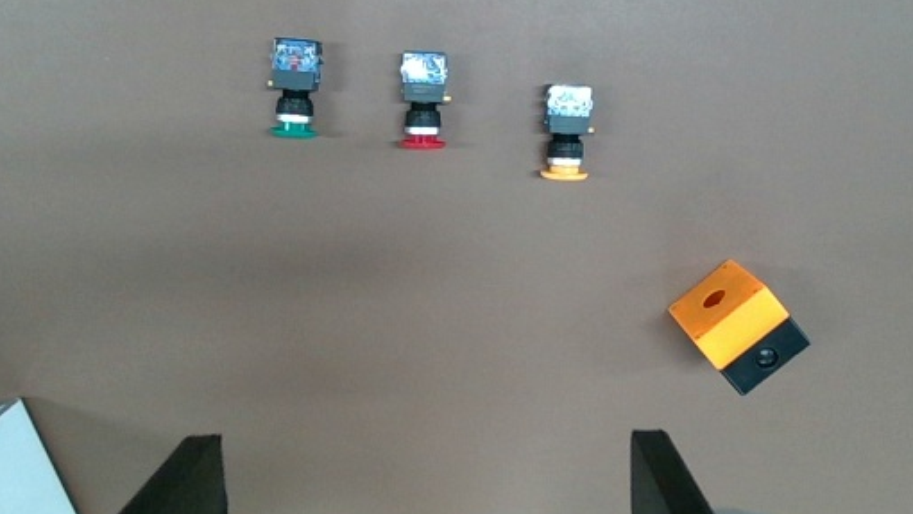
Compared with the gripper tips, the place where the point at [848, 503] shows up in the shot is lower.
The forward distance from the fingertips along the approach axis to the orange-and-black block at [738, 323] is 14.6 in.
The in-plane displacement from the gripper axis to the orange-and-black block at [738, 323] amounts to 8.8 in right and 3.4 in down.
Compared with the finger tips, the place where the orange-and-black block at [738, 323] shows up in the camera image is higher.
